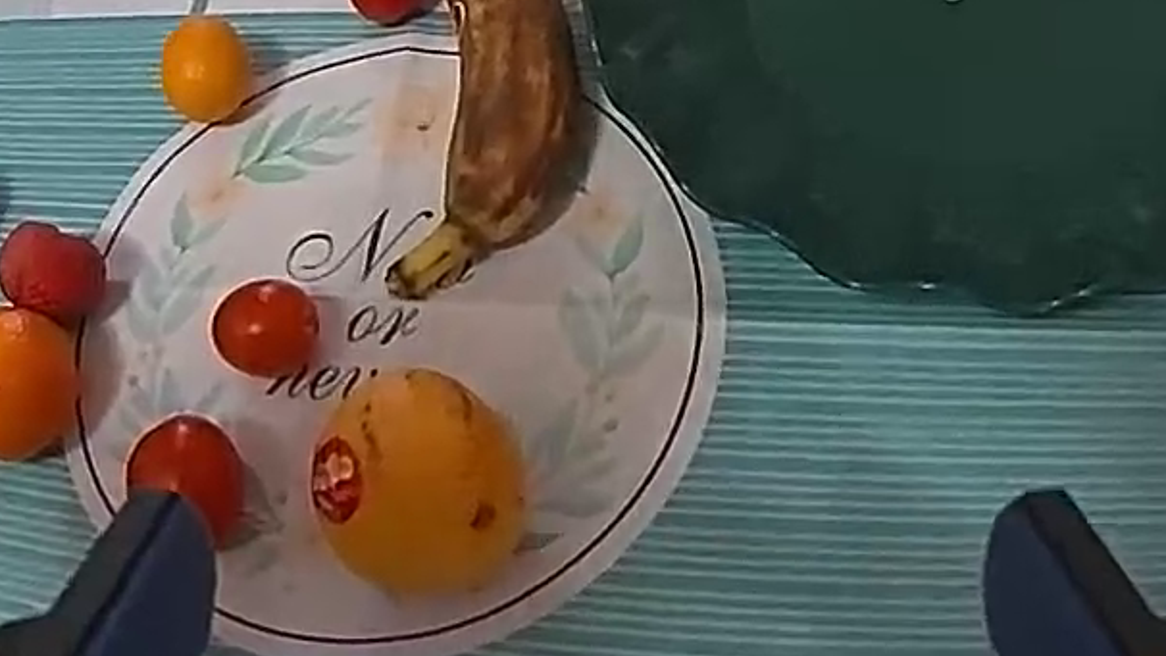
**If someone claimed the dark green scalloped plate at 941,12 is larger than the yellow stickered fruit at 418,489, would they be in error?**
no

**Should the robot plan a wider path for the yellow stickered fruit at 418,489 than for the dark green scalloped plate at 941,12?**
no

